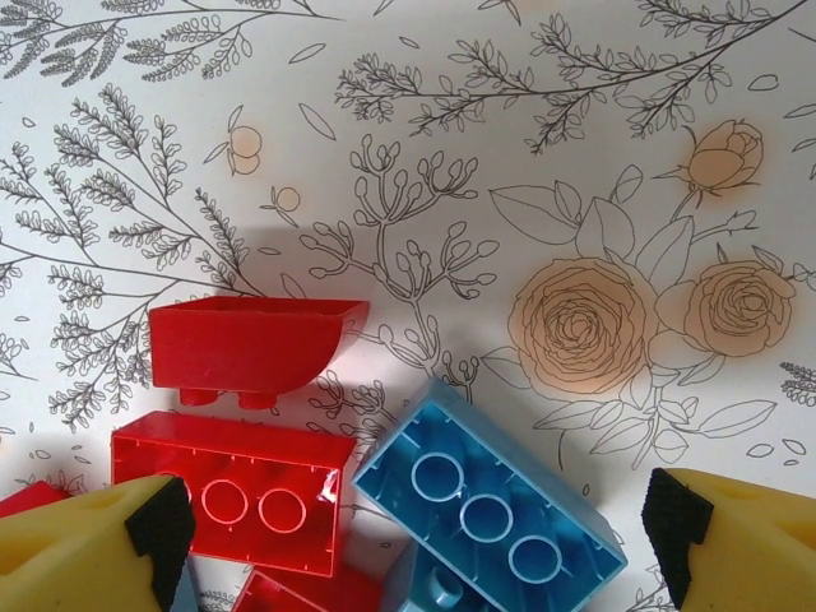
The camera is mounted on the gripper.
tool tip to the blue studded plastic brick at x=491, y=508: 1.7 inches
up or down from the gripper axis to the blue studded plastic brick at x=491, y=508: down
